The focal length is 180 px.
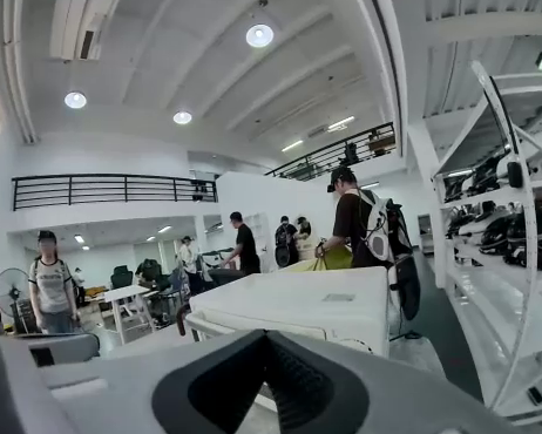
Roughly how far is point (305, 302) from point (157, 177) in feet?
18.525

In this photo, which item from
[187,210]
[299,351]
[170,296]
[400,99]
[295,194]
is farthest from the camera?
[187,210]

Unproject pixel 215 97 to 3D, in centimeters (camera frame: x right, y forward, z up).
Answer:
(-166.1, 490.5, 367.6)

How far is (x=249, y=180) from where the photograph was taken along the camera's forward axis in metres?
5.096

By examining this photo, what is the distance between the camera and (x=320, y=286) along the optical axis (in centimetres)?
32.0

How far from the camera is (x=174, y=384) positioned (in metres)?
0.041

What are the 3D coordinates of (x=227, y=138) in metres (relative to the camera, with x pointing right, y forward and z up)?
(-1.662, 6.578, 3.019)

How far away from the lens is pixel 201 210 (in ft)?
17.850

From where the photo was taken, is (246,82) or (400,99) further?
(246,82)

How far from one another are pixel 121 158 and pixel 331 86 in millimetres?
6324

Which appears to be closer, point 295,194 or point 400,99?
point 400,99

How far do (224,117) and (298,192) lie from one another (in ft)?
13.337

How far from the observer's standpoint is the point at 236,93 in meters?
4.961

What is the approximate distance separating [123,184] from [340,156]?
6.291 metres

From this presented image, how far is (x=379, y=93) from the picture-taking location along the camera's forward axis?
4386mm

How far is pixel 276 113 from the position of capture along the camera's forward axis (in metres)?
5.955

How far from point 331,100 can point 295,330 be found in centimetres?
697.4

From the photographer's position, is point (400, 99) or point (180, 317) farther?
point (400, 99)

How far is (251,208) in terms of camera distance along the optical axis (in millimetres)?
4970

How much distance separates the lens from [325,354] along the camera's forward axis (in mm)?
64

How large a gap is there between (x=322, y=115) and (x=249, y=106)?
2475 mm

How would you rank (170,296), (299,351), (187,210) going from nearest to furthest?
1. (299,351)
2. (170,296)
3. (187,210)

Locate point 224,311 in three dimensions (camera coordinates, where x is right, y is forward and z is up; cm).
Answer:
(-9.4, 31.6, -18.7)
